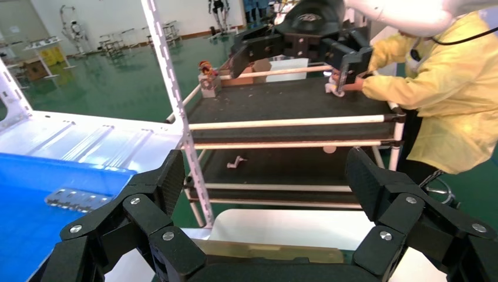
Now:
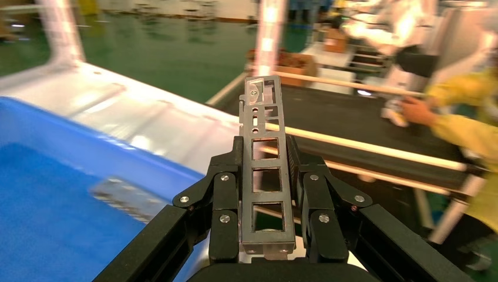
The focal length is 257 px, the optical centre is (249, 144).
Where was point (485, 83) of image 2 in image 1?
[401, 41]
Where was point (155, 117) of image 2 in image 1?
[99, 139]
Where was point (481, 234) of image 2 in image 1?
[428, 172]
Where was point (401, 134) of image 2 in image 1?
[341, 103]
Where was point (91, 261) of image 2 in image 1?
[47, 241]
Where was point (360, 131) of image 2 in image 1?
[305, 110]
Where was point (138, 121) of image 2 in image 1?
[85, 145]
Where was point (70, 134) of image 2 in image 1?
[22, 164]
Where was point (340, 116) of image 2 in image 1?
[288, 100]
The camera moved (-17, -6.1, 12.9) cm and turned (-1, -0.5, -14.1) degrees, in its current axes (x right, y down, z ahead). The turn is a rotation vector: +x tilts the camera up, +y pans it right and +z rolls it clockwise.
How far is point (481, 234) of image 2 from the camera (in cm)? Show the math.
Match in image 1: (428, 172)
Lens distortion: small
With the camera's turn undone = (428, 172) rotated by (1, 0.5, 14.1) degrees = (419, 211)
Shift in x = 419 − 481 = -62 px
Pixels from centre = 419 − 249 = 170 px
Depth = (focal length × move right − pixels from centre × move ahead) ÷ shift = (257 × (-17) − 170 × 12.9) ÷ (-62) = (-4369 − 2193) ÷ (-62) = -6562 ÷ (-62) = 105.8 cm
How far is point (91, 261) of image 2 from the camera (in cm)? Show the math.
Match in image 1: (47, 241)
Lens distortion: small
With the camera's turn undone = (47, 241) rotated by (1, 0.5, 14.1) degrees = (35, 184)
Shift in y = 184 − 261 = -77 px
Pixels from centre = 184 − 144 = 40 px
Depth = (focal length × move down − pixels from centre × move ahead) ÷ shift = (257 × (-6.1) − 40 × 12.9) ÷ (-77) = (-1567.7 − 516) ÷ (-77) = -2083.7 ÷ (-77) = 27.1 cm
